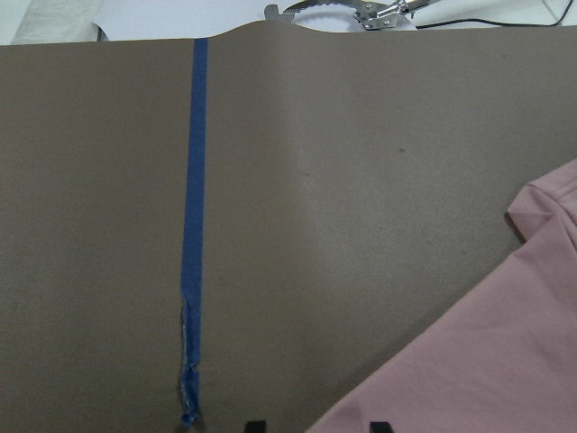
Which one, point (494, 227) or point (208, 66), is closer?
point (494, 227)

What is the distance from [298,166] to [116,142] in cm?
10.9

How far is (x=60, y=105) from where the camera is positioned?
0.26m

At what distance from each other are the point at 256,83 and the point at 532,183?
17.8 cm

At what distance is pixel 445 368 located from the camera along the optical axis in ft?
0.60

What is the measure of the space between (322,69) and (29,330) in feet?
0.75

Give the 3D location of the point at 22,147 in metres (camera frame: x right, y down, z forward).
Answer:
(-0.156, -0.042, 0.245)

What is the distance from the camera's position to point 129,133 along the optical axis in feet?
0.83

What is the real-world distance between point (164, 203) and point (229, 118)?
7.1 centimetres

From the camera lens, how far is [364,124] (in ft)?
0.85

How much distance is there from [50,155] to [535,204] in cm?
27.4

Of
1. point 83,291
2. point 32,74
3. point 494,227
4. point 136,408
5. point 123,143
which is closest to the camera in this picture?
point 136,408

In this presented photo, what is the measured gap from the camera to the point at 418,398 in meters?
0.17

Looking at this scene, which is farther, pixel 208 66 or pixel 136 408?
pixel 208 66

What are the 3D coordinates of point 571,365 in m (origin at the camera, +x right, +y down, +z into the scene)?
(0.124, 0.064, 0.183)

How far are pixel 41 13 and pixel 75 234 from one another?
1.367 feet

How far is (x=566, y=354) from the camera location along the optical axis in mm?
185

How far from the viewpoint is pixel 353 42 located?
303mm

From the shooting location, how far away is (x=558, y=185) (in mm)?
235

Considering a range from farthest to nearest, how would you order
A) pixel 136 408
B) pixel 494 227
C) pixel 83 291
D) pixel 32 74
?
pixel 32 74 → pixel 494 227 → pixel 83 291 → pixel 136 408

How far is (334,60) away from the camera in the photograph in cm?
29.2

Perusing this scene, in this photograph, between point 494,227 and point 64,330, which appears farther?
point 494,227

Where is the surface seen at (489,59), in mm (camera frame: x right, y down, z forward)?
(142, -114, 297)
